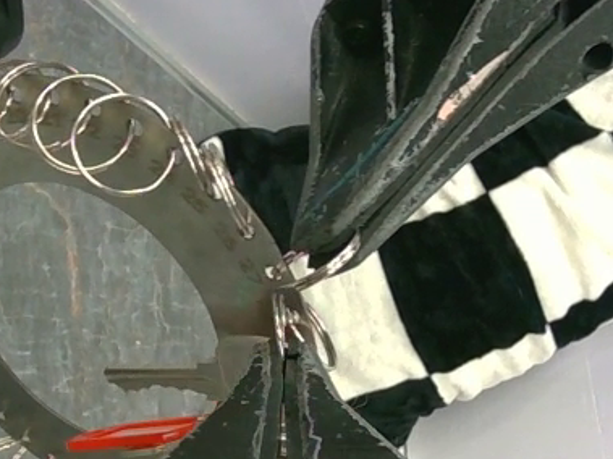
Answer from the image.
(1) distance from the point at (312, 366) to the point at (545, 429)? I need it in meters.
Solution: about 0.804 m
(2) How far off is the point at (479, 278) from whoever took this picture? I need it in meters.
Solution: about 0.675 m
(3) Figure out whether the point at (545, 429) or the point at (279, 206) is nearer the camera.
Solution: the point at (279, 206)
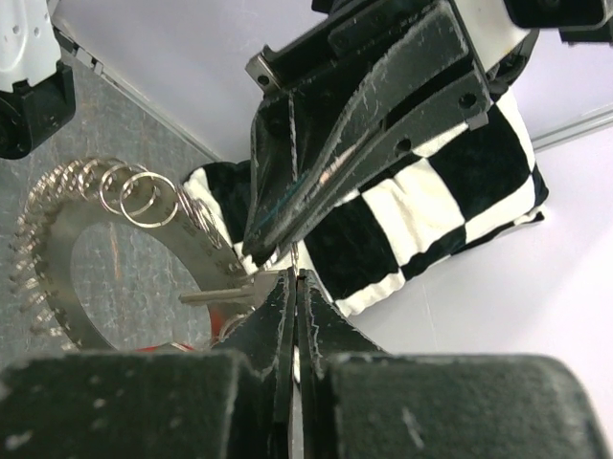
(4) distance from the point at (601, 18) to the point at (601, 26)? I need it in meters.
Solution: about 0.004 m
(5) How far off is the point at (367, 296) from whoever took this picture? I need it in meters.
Solution: about 0.743 m
(6) Figure out whether the point at (601, 26) or the point at (104, 103) is nearer the camera.
Solution: the point at (601, 26)
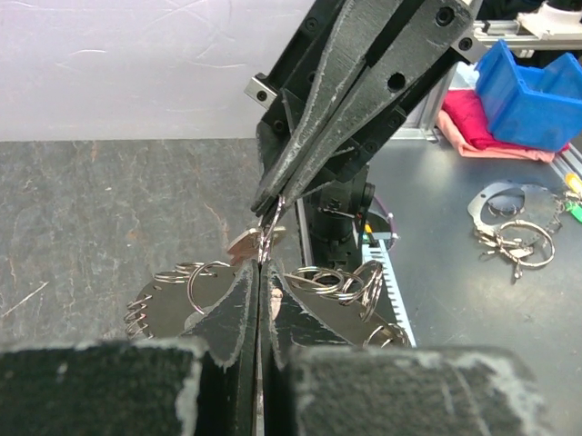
(7) distance from the point at (189, 174) to the point at (134, 257)? I need it in meters.
Solution: about 0.203 m
(8) How far off is the point at (36, 113) from whoever took this picture? I need it in meters.
Solution: about 0.762 m
(9) Figure out whether the point at (189, 174) or the point at (314, 167) is nearer the camera.
Solution: the point at (314, 167)
